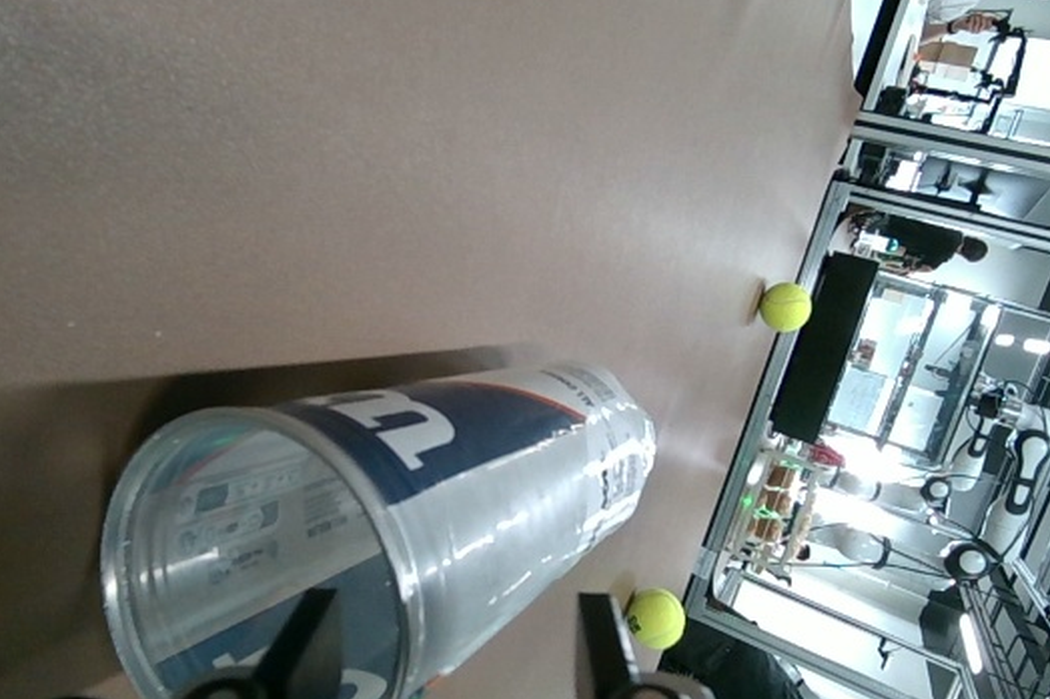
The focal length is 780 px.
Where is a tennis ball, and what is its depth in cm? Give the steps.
Pixel: (654, 613)
Edges: (655, 589), (655, 647)
Size in the image = 647 - 589 = 58 px
Real size ≈ 6.6 cm
Depth = focal length · real size / size in the image = 780 · 6.6 / 58 = 88.8 cm
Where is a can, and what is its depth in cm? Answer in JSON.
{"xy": [435, 499], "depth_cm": 15.8}
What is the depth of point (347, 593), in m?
0.213
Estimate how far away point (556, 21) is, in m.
0.273
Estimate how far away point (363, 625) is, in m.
0.192
